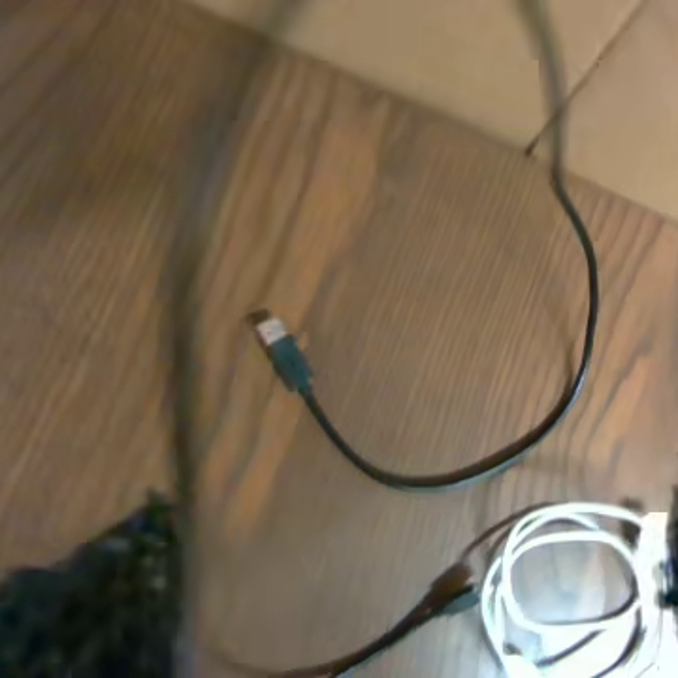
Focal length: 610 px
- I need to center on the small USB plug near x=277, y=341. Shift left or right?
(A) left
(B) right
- A
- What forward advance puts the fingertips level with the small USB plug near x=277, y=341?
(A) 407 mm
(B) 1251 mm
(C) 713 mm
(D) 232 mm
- D
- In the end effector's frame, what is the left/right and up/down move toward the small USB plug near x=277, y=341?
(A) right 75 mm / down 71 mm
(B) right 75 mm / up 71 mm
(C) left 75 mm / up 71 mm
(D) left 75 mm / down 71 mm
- D
